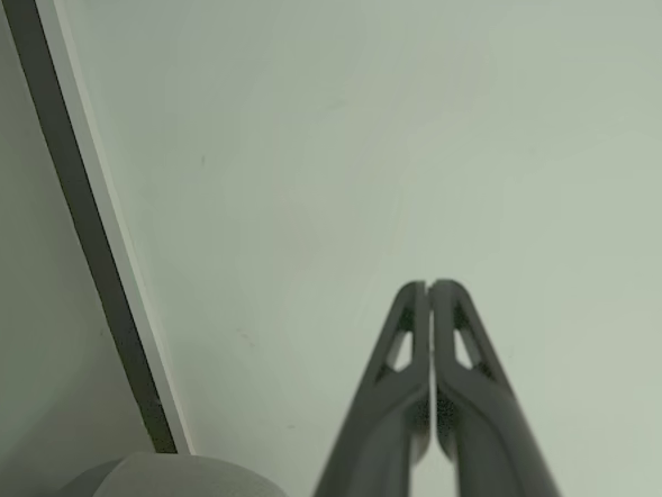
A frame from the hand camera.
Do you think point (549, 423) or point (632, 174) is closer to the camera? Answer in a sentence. Out of point (549, 423) and point (632, 174), closest to the camera is point (632, 174).
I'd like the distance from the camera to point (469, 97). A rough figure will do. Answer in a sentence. The z-distance from the camera to point (469, 97) is 626 millimeters.
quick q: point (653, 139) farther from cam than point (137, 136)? No.
